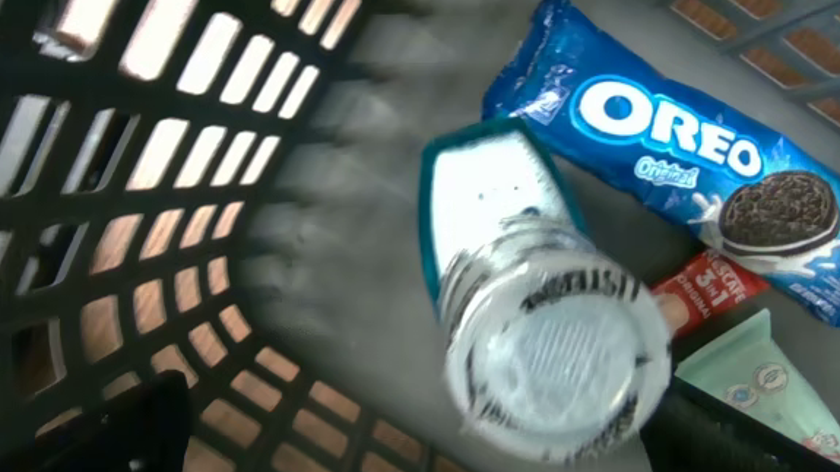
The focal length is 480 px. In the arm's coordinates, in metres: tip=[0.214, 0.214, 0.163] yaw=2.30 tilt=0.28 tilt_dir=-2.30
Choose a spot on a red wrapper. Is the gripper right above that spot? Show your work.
Red wrapper: pixel (712, 284)
Going straight down, the gripper lands at: (419, 246)
Gap right in the picture ≈ 0.139 m
Gap up in the picture ≈ -0.013 m
Picture right, in the arm's axes = (cos(yaw), sin(yaw)) = (cos(2.30), sin(2.30)) = (-0.666, 0.746)
Picture up, in the arm's axes = (-sin(yaw), cos(yaw)) = (-0.746, -0.666)
Move = gap right * picture right + gap up * picture up = 0.139 * (-0.666, 0.746) + (-0.013) * (-0.746, -0.666) = (-0.083, 0.112) m
New position = tip + move = (0.214, 0.214) + (-0.083, 0.112) = (0.131, 0.326) m
Length of the move = sqrt((-0.083)^2 + 0.112^2) = 0.139 m
Lined up (within 0.02 m)? 0.139 >= 0.02, so no
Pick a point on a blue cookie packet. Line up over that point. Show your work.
Blue cookie packet: pixel (712, 170)
Going straight down, the gripper lands at: (419, 246)
Gap right in the picture ≈ 0.126 m
Gap up in the picture ≈ 0.040 m
Picture right, in the arm's axes = (cos(yaw), sin(yaw)) = (cos(2.30), sin(2.30)) = (-0.666, 0.746)
Picture up, in the arm's axes = (-sin(yaw), cos(yaw)) = (-0.746, -0.666)
Move = gap right * picture right + gap up * picture up = 0.126 * (-0.666, 0.746) + 0.040 * (-0.746, -0.666) = (-0.114, 0.067) m
New position = tip + move = (0.214, 0.214) + (-0.114, 0.067) = (0.100, 0.281) m
Length of the move = sqrt((-0.114)^2 + 0.067^2) = 0.132 m
Lined up before the move (within 0.02 m)? 0.132 >= 0.02, so no
